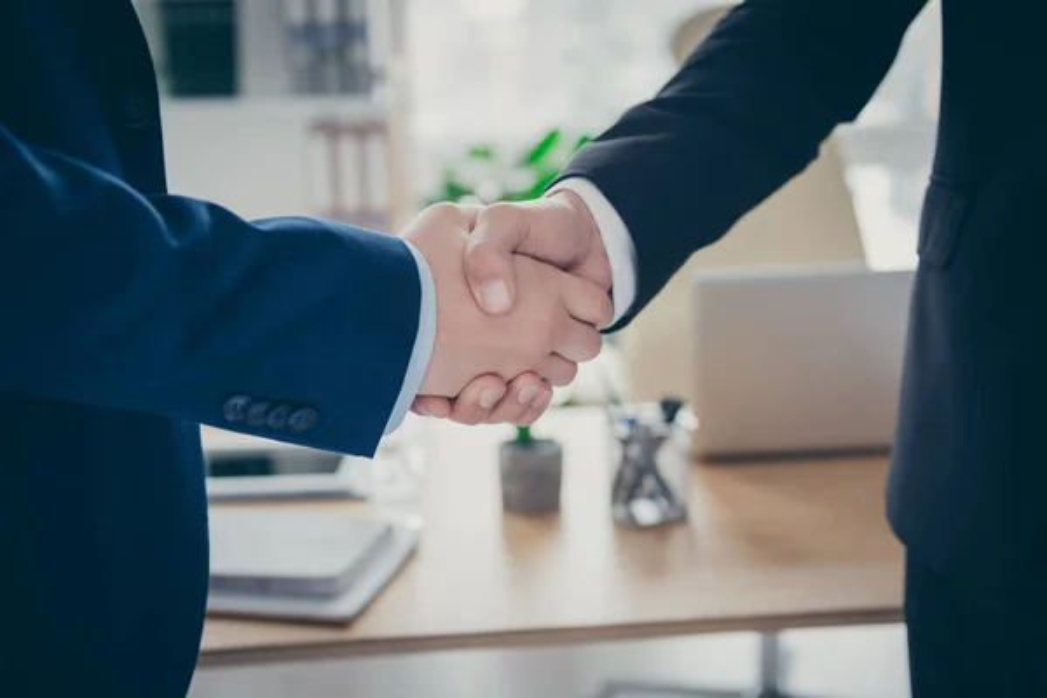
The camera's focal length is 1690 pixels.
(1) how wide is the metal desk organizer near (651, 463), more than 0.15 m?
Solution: No
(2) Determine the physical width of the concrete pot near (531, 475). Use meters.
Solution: Probably around 0.07 m.
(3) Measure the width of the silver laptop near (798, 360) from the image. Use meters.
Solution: My estimate is 0.29 m.
